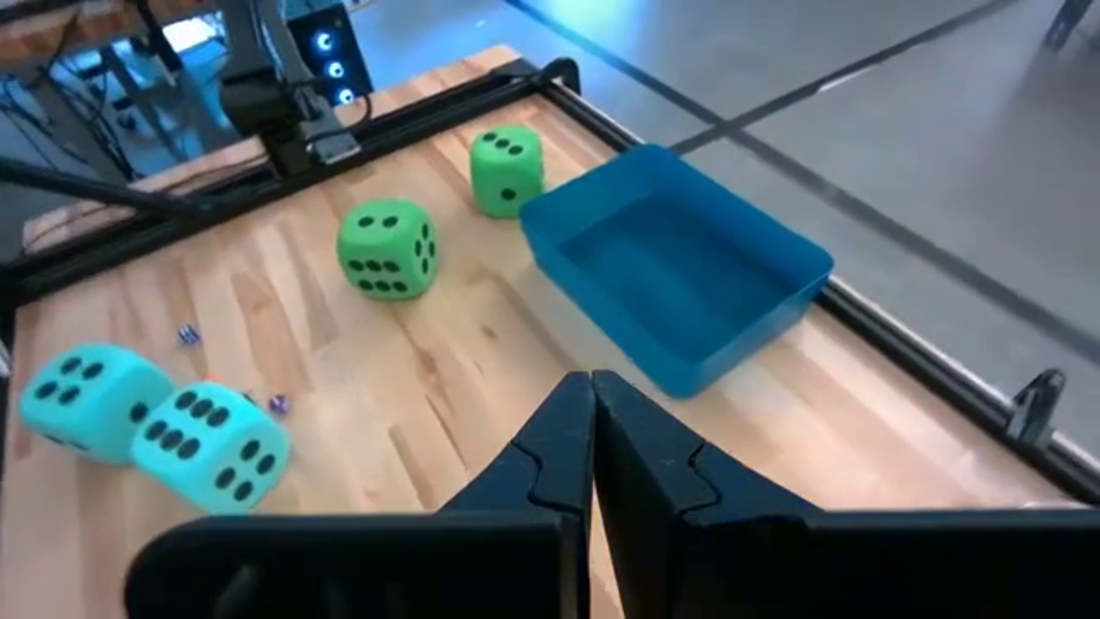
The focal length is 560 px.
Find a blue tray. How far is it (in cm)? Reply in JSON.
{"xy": [690, 274], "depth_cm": 57.6}
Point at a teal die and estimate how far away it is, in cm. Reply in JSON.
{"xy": [90, 398], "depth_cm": 45.5}
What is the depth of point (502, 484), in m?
0.064
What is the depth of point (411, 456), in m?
0.480
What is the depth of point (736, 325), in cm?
52.7
